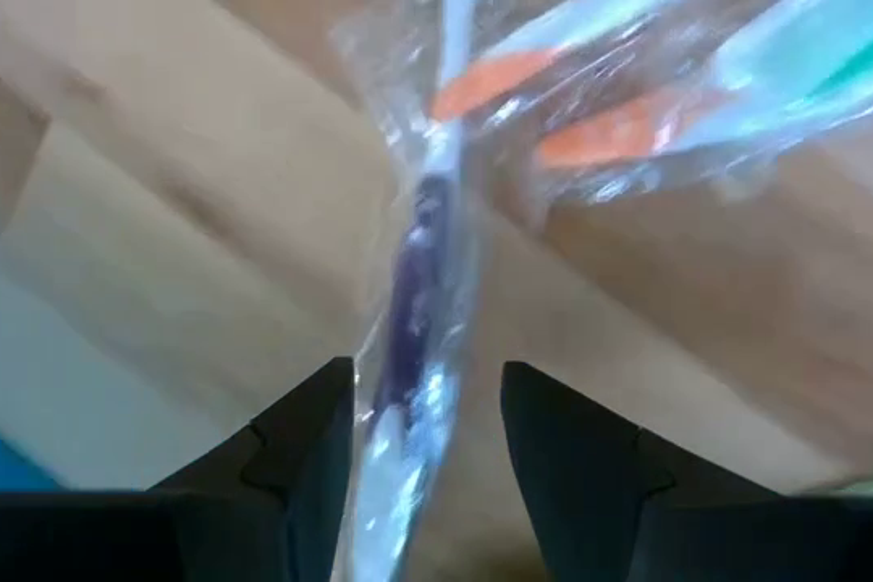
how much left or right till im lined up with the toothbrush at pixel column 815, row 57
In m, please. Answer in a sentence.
Measured left/right from the fingertips, the toothbrush at pixel column 815, row 57 sits 0.060 m to the right.
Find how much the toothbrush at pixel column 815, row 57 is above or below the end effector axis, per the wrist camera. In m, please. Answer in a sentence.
In the tool frame, the up-or-down offset from the tool line to the toothbrush at pixel column 815, row 57 is 0.063 m up.
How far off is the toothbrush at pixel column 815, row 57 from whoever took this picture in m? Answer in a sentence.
Relative to the camera, the toothbrush at pixel column 815, row 57 sits at a depth of 0.086 m.
